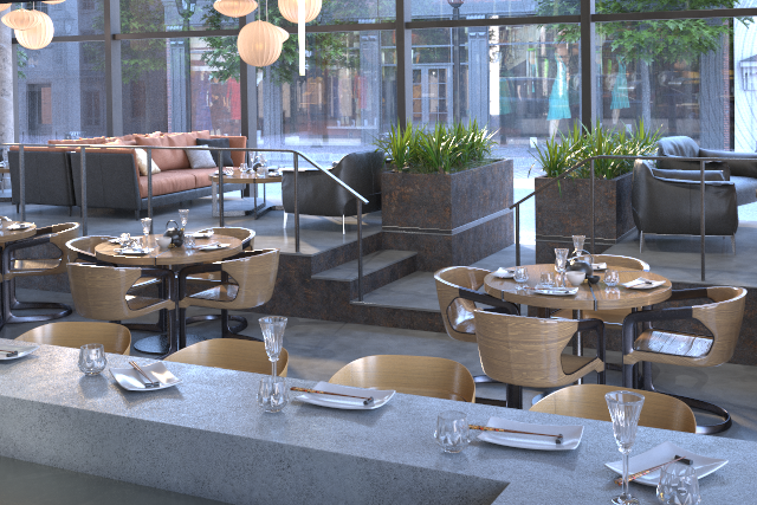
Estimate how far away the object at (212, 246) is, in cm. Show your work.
Opposite edges: (193, 248), (231, 244)
Real size ≈ 27.5 cm
Apparent size = √((231 - 193)² + (248 - 244)²) = 38 px
Focal length ≈ 1050 px
Distance from the camera = focal length × real size / apparent size = 1050 × 27.5 / 38 = 759.9 cm
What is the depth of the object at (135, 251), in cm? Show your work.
Opposite edges: (114, 252), (156, 250)
Real size ≈ 29.8 cm
Apparent size = √((156 - 114)² + (252 - 250)²) = 42 px
Distance from the camera = focal length × real size / apparent size = 1050 × 29.8 / 42 = 745.0 cm
